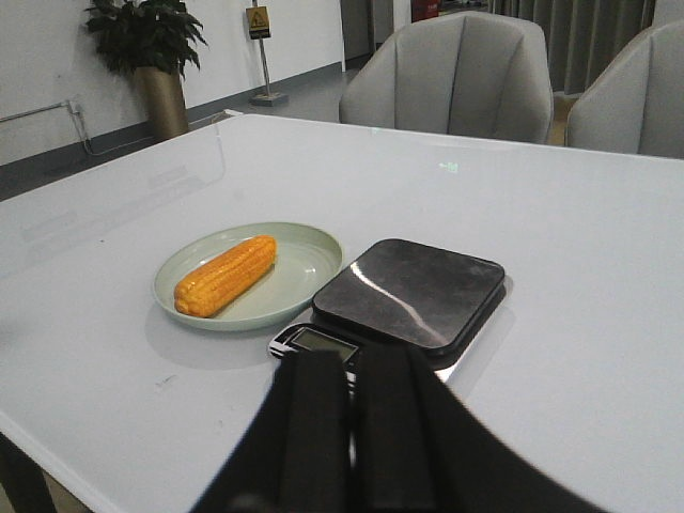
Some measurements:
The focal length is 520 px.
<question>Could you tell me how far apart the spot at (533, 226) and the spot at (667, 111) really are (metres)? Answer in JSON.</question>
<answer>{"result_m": 0.574}</answer>
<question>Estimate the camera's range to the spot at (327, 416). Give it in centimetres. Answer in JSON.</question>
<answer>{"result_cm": 8.9}</answer>
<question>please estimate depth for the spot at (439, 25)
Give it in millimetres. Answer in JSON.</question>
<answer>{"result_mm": 1223}</answer>
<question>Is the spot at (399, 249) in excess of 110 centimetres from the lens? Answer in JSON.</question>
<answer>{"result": false}</answer>
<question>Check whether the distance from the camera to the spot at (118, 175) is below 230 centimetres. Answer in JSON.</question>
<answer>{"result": true}</answer>
